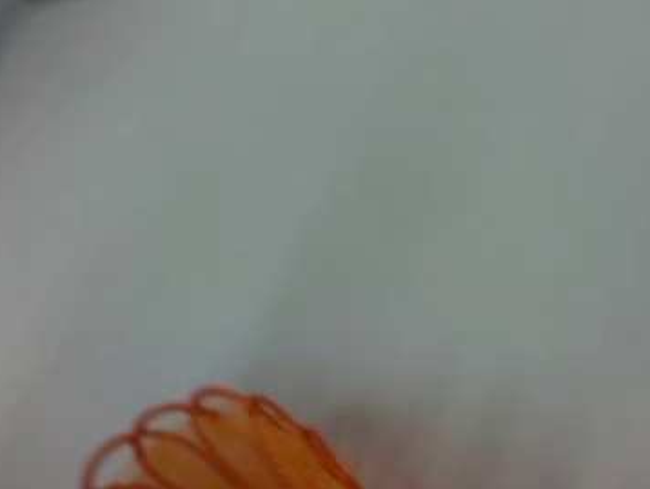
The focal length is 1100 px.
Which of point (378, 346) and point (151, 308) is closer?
point (378, 346)

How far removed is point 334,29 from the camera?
53.5cm

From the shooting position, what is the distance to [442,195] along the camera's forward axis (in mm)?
423

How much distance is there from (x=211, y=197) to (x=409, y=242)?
0.148 m

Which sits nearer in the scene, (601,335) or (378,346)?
(601,335)

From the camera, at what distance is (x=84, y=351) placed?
551 mm

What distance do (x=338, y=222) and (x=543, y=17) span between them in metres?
0.118

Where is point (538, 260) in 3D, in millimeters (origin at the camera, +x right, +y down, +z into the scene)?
(73, 6, 373)

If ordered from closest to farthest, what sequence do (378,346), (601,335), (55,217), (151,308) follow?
(601,335) < (378,346) < (151,308) < (55,217)

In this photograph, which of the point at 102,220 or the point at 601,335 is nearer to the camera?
the point at 601,335

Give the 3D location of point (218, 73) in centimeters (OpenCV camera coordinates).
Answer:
(-5.8, -9.3, 59.5)

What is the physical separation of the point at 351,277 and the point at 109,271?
181mm

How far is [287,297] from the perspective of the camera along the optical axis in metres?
0.459

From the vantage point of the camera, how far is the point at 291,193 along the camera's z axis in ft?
1.620

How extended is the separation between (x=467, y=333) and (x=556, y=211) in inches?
2.05

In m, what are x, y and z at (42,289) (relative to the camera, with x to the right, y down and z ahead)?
(-0.156, 0.025, 0.614)

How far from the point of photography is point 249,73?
0.572 meters

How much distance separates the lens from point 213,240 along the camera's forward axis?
51.9 cm

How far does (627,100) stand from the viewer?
1.242 feet

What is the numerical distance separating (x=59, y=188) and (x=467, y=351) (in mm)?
360

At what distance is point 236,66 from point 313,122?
9.6 cm

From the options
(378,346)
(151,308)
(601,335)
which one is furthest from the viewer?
(151,308)

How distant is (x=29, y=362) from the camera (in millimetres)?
584
